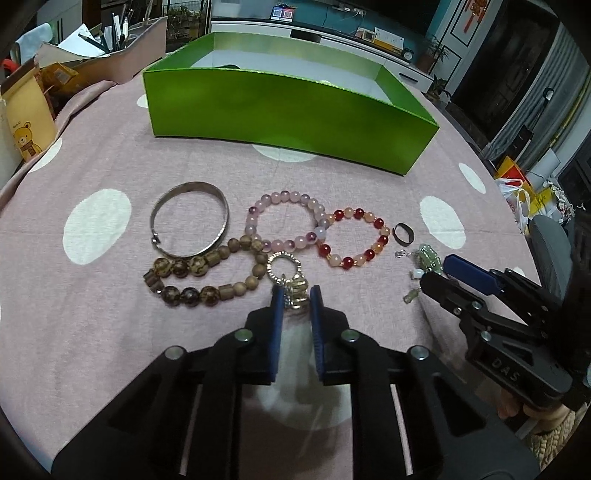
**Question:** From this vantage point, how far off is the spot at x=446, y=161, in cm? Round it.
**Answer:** 29 cm

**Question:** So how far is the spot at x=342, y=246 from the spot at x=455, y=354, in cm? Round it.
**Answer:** 14 cm

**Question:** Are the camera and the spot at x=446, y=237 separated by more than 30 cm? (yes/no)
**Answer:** no

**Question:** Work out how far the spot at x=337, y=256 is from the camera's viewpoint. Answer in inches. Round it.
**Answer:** 6 in

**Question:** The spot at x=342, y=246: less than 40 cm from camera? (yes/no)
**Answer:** yes

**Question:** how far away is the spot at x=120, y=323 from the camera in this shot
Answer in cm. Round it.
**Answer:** 10 cm

